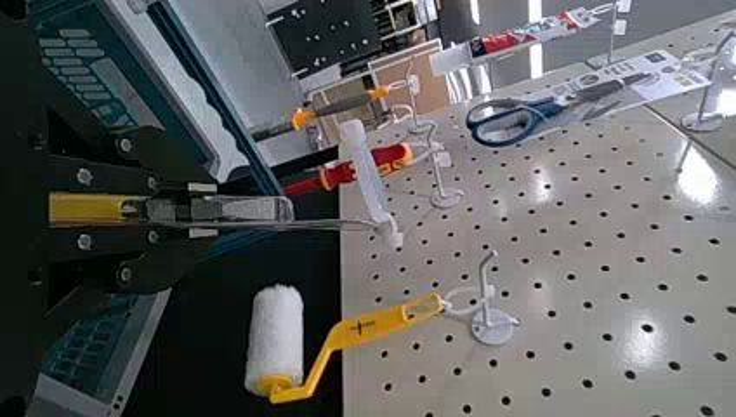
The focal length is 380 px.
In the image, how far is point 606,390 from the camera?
25.8cm

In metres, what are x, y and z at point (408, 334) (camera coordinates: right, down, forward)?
(0.035, 0.110, 0.335)

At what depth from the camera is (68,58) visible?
360 millimetres

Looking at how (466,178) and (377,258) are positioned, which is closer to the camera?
(377,258)

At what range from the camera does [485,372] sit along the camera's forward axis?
291 mm

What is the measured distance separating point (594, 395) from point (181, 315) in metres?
0.44

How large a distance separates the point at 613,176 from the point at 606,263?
11.6cm

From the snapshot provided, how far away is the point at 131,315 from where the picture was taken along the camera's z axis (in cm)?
28.5

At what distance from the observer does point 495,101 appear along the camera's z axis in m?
0.40

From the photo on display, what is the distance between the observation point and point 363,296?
0.38 m

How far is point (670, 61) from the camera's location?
1.171 ft

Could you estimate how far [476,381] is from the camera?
289 mm

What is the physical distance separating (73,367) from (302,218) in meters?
0.32

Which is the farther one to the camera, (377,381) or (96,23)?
(96,23)

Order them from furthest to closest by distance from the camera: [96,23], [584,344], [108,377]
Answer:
[96,23] > [584,344] > [108,377]

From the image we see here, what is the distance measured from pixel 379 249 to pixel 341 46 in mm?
4934

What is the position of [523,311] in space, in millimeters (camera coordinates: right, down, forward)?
(130, 85, 316)
